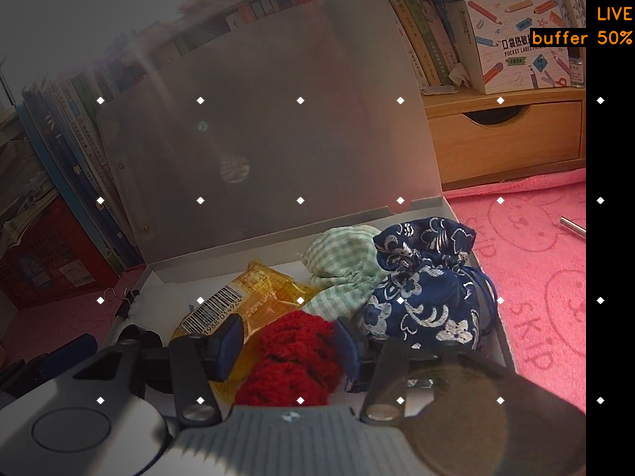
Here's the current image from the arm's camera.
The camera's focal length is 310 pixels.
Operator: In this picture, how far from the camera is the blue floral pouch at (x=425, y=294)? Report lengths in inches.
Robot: About 5.6 inches.
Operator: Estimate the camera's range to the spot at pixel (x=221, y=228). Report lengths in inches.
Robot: About 12.3 inches.
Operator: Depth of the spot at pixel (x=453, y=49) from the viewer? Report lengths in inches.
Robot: About 10.1 inches.
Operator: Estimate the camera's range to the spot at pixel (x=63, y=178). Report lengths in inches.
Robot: About 12.0 inches.
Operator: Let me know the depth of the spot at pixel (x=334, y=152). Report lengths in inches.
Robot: About 10.4 inches.
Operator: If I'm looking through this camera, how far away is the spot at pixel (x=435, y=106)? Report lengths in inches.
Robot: About 9.8 inches.
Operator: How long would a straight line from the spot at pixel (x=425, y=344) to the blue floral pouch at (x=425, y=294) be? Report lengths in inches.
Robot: About 1.0 inches.
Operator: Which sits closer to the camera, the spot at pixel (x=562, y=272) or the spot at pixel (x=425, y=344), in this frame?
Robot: The spot at pixel (x=425, y=344).
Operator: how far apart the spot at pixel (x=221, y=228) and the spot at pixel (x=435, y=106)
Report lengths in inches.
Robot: About 9.4 inches.
